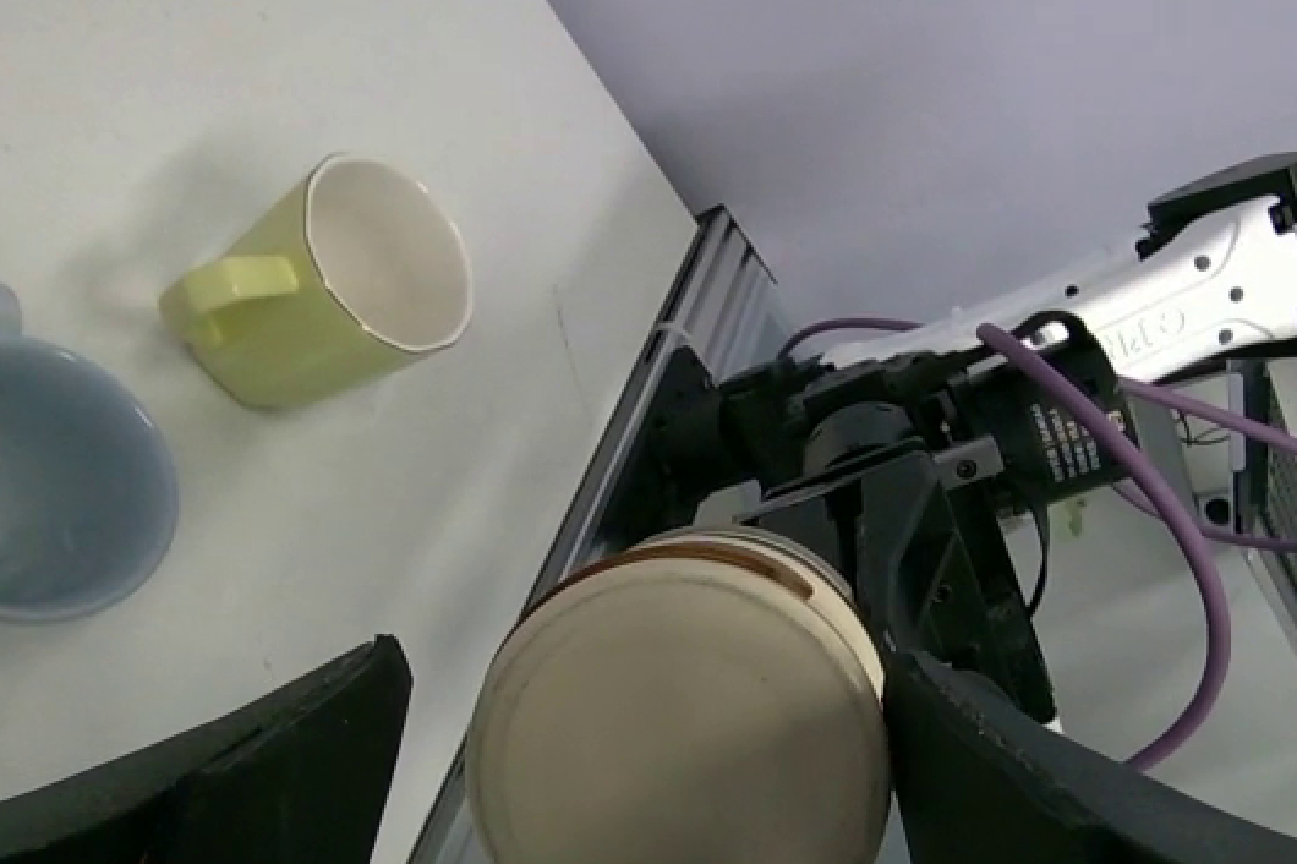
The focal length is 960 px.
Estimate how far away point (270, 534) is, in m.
0.44
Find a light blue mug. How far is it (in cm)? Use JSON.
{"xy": [11, 483], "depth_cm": 32.5}
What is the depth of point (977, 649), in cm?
27.9
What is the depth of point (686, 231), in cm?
80.6
